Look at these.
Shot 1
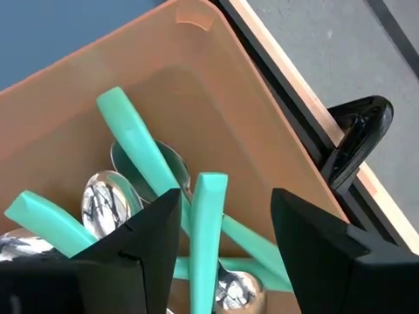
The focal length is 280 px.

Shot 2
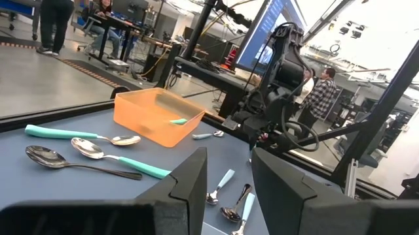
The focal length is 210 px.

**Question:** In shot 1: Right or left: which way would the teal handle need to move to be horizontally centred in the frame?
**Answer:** right

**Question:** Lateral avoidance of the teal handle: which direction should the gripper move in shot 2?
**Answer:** right

